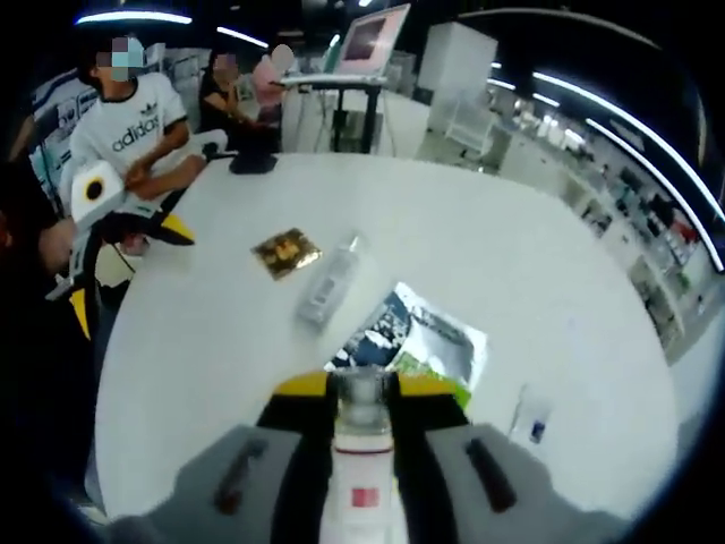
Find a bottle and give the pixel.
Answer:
(363, 453)

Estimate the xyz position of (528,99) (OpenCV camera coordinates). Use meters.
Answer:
(3.357, -3.399, 2.933)

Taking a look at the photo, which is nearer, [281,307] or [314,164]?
[281,307]

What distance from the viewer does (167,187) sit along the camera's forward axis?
0.416 m

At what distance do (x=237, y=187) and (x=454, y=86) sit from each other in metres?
4.638

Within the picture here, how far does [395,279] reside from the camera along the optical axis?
0.259 metres

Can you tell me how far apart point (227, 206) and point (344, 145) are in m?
2.308

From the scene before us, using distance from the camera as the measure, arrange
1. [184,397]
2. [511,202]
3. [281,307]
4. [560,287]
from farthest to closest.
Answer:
[511,202] → [560,287] → [281,307] → [184,397]

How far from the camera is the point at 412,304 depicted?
0.234 meters

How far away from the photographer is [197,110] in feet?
3.424

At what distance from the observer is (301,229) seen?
295mm

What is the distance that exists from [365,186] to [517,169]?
2656 millimetres

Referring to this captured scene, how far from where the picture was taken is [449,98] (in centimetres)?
331.6

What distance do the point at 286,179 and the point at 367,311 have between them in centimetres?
28.9

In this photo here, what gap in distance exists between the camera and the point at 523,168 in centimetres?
201.5

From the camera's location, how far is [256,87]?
152.2 centimetres

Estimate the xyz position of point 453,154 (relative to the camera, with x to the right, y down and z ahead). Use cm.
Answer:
(132.3, -162.8, 294.3)

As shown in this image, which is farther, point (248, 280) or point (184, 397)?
point (248, 280)
